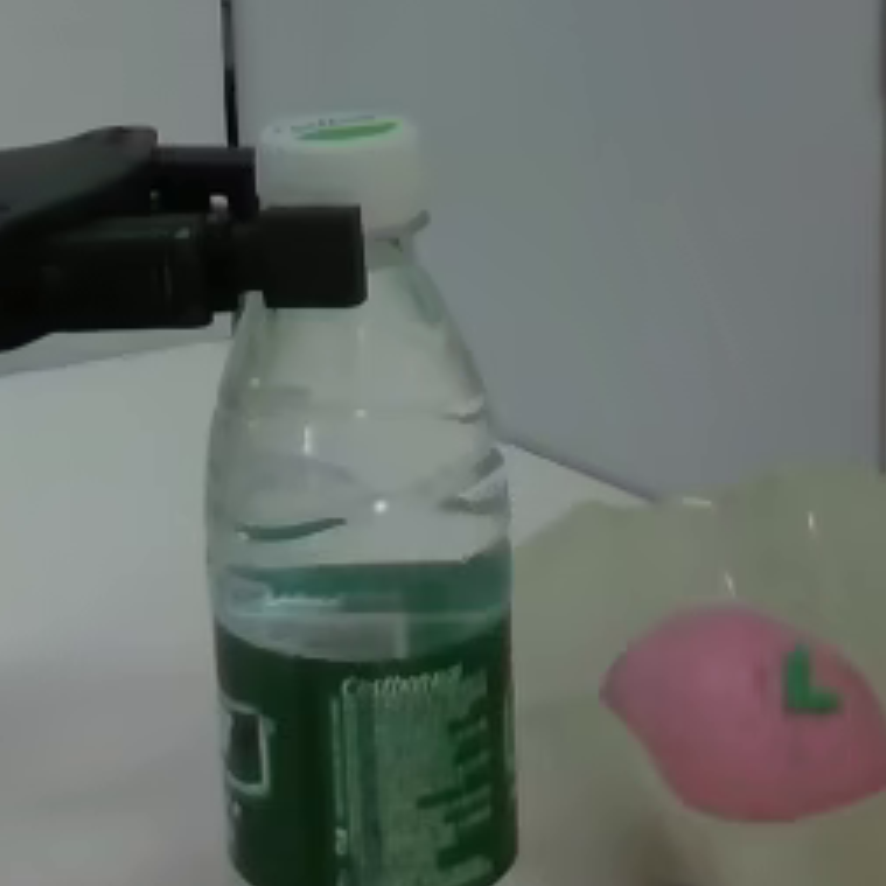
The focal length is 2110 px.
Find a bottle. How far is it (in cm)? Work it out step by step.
Position in the image: (358, 495)
Opposite edges: (212, 555), (509, 549)
Size in pixels = sqrt((509 - 212)**2 + (555 - 549)**2) = 297 px
Actual size ~ 6.0 cm
Distance = focal length * actual size / size in pixels = 2110 * 6.0 / 297 = 42.6 cm
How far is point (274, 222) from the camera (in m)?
0.409
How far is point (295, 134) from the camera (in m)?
0.419
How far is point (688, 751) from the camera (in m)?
0.469
